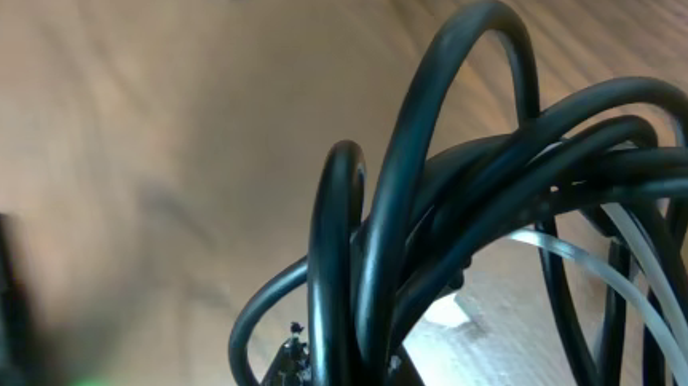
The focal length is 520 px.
How far is the surface at (74, 330) from me, looking through this camera, in millimeters? Tell me briefly. Answer: The distance between the lens and the surface at (74, 330) is 409 mm.
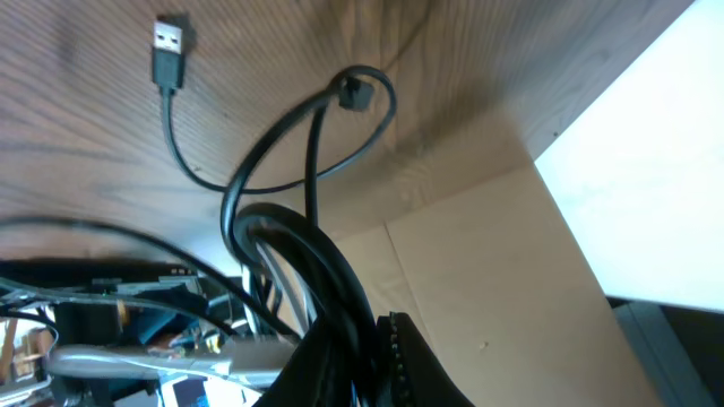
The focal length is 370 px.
How far is the surface at (408, 24) from me, looking through this camera, in millimeters? Tell me briefly. Answer: The distance between the lens and the surface at (408, 24) is 242 mm.
